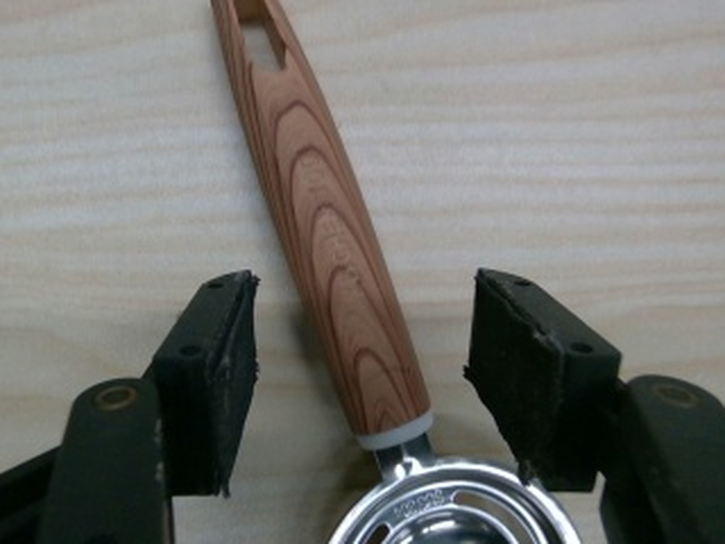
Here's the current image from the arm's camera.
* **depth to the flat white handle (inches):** no flat white handle in view
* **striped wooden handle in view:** yes
